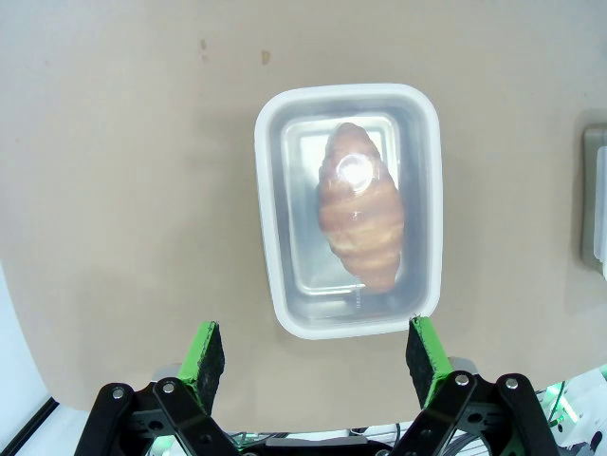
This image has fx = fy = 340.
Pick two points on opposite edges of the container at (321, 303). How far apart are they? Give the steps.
Actual size ≈ 13.7 cm
Edges: (261, 217), (441, 203)
Size in pixels = √((441 - 261)² + (217 - 203)²) = 181 px
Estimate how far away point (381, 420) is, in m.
0.369
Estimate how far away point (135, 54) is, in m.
0.268
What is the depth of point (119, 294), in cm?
32.8
